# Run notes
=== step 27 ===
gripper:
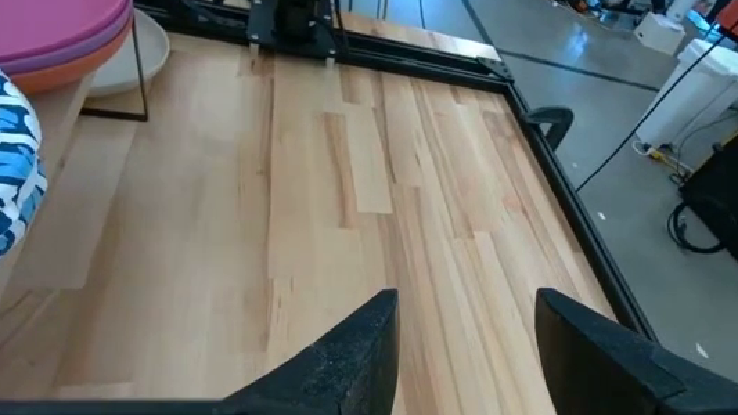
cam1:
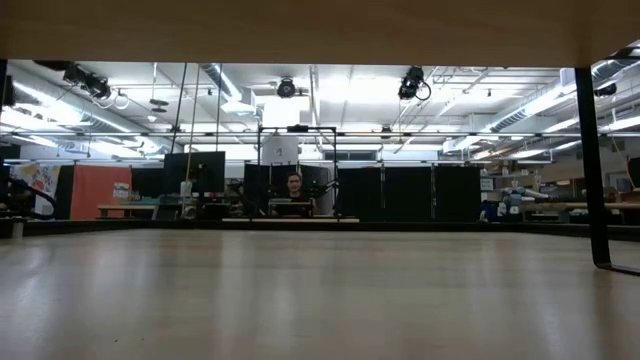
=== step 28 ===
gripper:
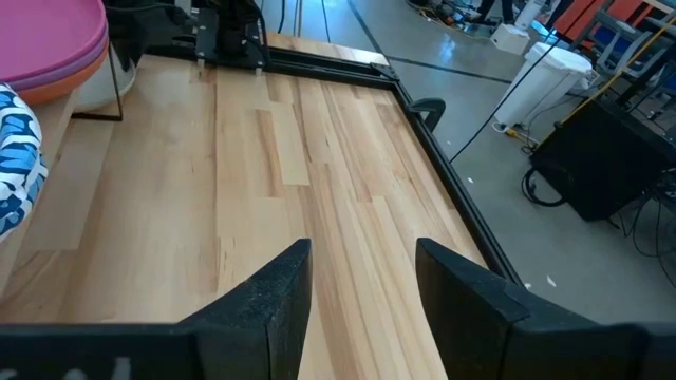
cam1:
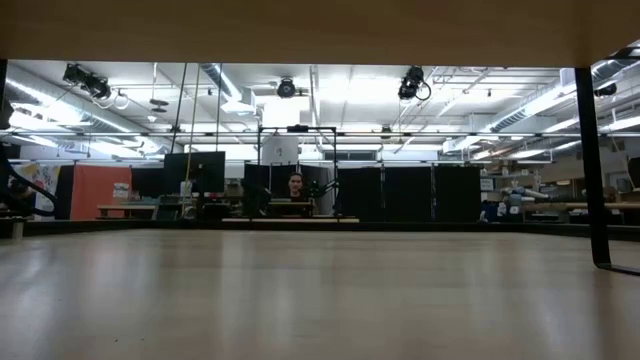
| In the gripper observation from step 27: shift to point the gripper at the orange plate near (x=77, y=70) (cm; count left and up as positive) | (22.9, 5.1) |
